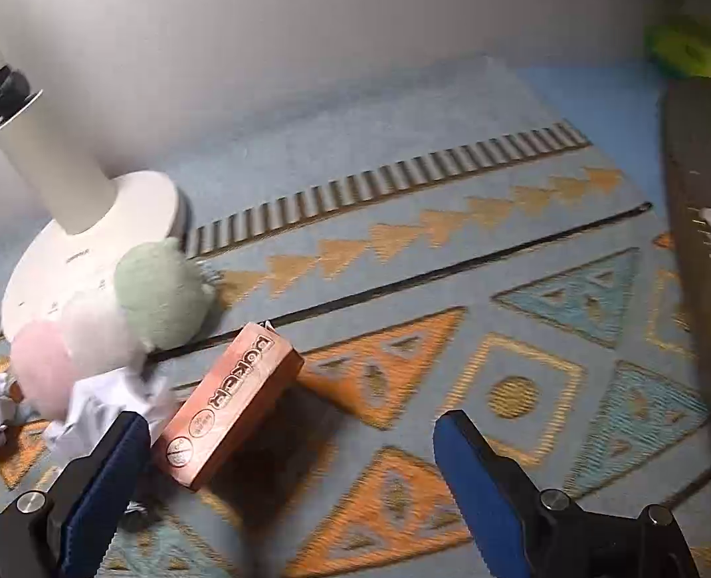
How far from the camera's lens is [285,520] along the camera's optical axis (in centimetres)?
12.5

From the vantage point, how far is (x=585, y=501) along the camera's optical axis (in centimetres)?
11.1

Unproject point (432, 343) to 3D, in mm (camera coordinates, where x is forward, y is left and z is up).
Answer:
(159, -31, -21)

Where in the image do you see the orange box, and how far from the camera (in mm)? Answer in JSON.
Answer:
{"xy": [230, 406], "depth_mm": 115}

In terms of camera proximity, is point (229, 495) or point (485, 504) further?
point (229, 495)

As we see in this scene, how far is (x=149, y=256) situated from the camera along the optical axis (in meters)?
0.165

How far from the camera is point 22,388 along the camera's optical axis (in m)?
0.146

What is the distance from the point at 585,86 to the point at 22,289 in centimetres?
45.0

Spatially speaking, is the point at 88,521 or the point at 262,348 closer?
the point at 88,521

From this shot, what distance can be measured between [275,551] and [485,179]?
0.202m

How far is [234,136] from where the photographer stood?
285 millimetres

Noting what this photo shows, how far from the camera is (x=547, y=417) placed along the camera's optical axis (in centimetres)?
13.2

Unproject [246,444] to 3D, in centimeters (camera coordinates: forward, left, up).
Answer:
(14.5, 4.0, -6.0)

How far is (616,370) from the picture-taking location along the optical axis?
13.6 cm

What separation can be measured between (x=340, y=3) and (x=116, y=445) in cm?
28.8

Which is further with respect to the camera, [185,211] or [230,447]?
[185,211]

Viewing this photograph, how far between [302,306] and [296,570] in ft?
0.363

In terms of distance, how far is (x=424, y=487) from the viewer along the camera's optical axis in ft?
0.413
